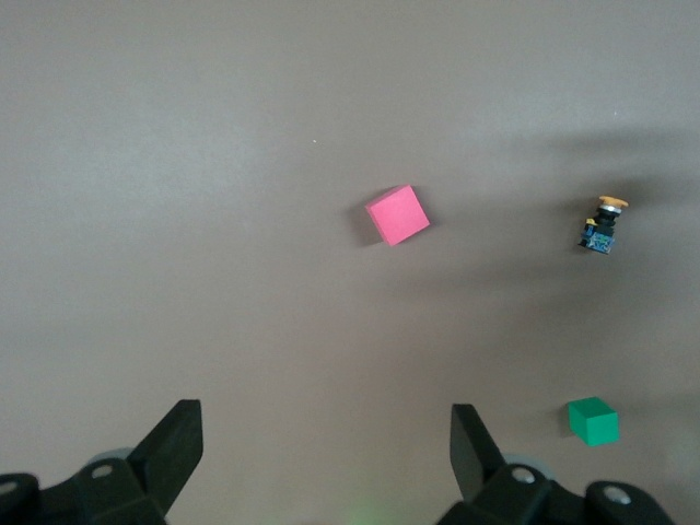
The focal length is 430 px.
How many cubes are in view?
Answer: There are two cubes in view.
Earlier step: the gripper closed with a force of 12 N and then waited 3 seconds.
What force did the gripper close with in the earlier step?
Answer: The gripper closed with a force of 12 N.
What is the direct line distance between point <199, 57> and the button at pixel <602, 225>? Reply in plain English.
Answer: About 60 cm apart.
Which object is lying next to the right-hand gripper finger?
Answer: The green cube is next to the right-hand gripper finger.
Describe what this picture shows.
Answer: A robot gripper's two black fingers are over a plain grey surface holding a pink cube, a green cube and a small black and blue part with an orange top.
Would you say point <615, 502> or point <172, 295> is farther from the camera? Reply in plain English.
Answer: Point <172, 295> is further away.
